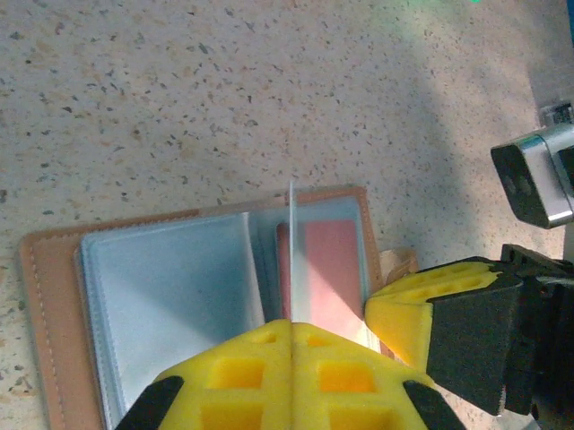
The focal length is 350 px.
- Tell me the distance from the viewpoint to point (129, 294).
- Approx. 118 millimetres
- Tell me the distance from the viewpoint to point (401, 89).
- Approx. 240 millimetres
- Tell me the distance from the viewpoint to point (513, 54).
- Approx. 370 millimetres
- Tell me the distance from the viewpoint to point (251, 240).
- Approx. 149 millimetres
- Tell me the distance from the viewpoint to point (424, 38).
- Approx. 267 millimetres
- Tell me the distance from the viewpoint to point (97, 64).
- Approx. 128 millimetres
